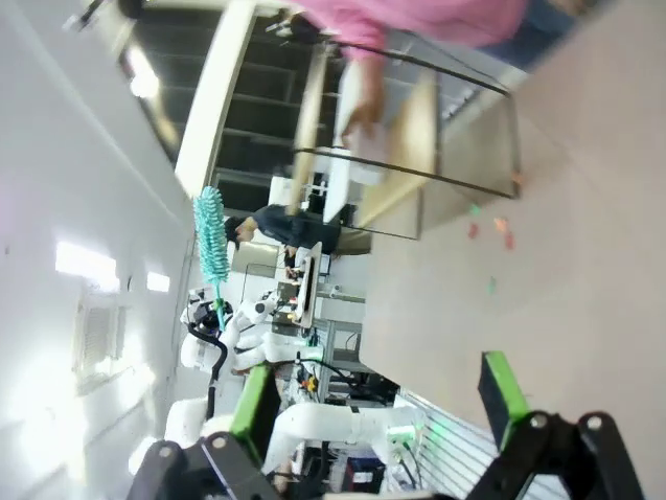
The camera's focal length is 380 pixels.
Out of the spot at pixel (82, 423) and the shelf near (417, 145), which one is the farther away?
(1) the spot at pixel (82, 423)
(2) the shelf near (417, 145)
1
Please compare the spot at pixel (253, 23) and the spot at pixel (413, 283) and say which is nearer to the camera.
(1) the spot at pixel (413, 283)
(2) the spot at pixel (253, 23)
1
I'd like to know which is nearer the camera: the spot at pixel (49, 345) or the spot at pixel (85, 367).
(1) the spot at pixel (49, 345)
(2) the spot at pixel (85, 367)
1
Estimate the camera's range to the spot at pixel (347, 364).
(1) 4.6 feet
(2) 7.8 feet
2
What's the 3D distance the spot at pixel (413, 283) to the shelf near (417, 145)?
(1) 0.7 feet
(2) 6.5 feet
(3) 3.1 feet
(4) 1.4 feet
4
What's the distance to the spot at pixel (340, 359) from the camera position?
(1) 4.2 feet
(2) 7.8 feet
2
